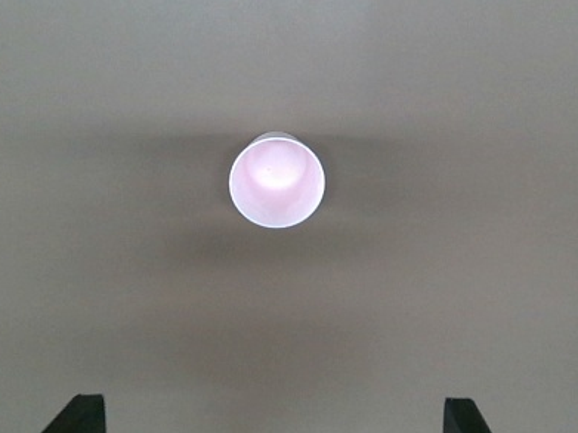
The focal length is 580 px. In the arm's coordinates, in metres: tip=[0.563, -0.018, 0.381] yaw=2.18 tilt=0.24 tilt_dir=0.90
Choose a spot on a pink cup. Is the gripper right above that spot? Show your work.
Pink cup: at (277, 176)
Going straight down, the gripper lands at: (272, 135)
Error right in the picture ≈ 0.003 m
Error up in the picture ≈ -0.041 m
Picture right, in the arm's axes = (cos(yaw), sin(yaw)) = (cos(2.18), sin(2.18)) = (-0.572, 0.820)
Picture up, in the arm's axes = (-sin(yaw), cos(yaw)) = (-0.820, -0.572)
Move = error right × picture right + error up × picture up = 0.003 × (-0.572, 0.820) + (-0.041) × (-0.820, -0.572) = (0.032, 0.026) m
Target = tip + move = (0.563, -0.018) + (0.032, 0.026) = (0.595, 0.008) m
Distance to move = √(0.032² + 0.026²) = 0.041 m
Lined up (within 0.02 m)? 0.041 ≥ 0.02, so no
